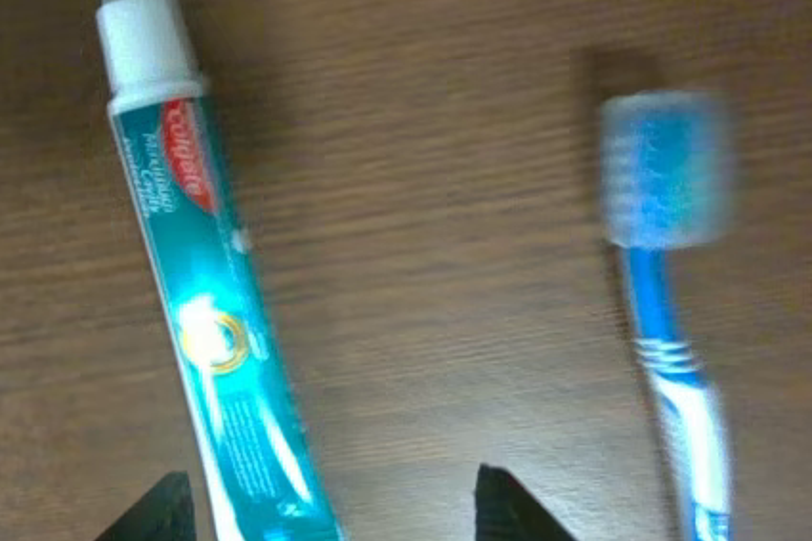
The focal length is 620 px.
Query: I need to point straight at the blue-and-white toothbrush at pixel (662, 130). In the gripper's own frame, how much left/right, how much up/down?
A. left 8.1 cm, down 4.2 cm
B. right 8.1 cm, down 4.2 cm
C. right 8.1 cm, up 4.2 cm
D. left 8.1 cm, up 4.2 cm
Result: C.
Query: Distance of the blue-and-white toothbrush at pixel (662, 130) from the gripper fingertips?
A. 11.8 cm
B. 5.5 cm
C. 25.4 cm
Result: A.
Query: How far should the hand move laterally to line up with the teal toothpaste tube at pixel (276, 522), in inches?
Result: Left 0.4 in.
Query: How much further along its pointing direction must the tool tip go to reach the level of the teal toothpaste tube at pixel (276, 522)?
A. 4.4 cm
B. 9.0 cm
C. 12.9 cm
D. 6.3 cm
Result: A.
